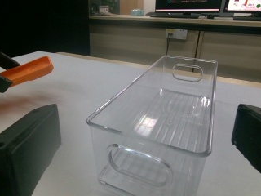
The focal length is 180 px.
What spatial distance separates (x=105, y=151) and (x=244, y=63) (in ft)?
5.007

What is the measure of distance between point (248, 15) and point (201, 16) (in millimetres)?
376

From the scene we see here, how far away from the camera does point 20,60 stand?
576 millimetres

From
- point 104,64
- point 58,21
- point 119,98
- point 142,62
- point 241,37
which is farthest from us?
point 142,62

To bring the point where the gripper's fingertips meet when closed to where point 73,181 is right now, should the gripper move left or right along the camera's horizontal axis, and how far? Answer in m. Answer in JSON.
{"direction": "left", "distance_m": 0.067}

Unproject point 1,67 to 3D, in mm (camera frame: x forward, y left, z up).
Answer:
(324, 237, 57)

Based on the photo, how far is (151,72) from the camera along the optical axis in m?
0.287

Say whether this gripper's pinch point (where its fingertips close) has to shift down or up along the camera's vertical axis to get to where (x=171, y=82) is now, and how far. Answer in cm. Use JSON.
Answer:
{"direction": "up", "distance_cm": 3.9}

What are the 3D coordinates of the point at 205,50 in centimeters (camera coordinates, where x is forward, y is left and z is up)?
(143.4, -60.5, 38.0)

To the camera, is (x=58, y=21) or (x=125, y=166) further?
(x=58, y=21)

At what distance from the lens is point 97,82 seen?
41.2 cm

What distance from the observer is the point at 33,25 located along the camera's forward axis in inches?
50.81

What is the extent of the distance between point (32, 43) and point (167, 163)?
1.479 meters

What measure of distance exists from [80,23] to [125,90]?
1.373 metres

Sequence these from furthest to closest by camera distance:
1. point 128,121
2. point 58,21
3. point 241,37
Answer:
1. point 58,21
2. point 241,37
3. point 128,121

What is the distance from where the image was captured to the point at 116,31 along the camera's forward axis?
1658 millimetres

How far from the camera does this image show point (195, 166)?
12.2 centimetres

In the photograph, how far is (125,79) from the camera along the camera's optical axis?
0.428 m

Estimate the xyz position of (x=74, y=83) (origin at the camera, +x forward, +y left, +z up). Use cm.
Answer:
(40.9, 12.9, 3.3)

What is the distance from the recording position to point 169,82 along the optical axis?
367 millimetres

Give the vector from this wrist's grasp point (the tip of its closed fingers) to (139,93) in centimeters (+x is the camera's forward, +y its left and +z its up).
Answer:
(14.1, -0.4, 1.3)

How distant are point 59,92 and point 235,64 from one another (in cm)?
142.3

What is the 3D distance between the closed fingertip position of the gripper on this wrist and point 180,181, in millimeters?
68

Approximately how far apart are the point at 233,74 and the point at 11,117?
1.538m

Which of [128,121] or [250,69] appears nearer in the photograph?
[128,121]

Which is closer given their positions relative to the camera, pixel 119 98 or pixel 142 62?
pixel 119 98

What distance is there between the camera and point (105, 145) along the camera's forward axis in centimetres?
15.1
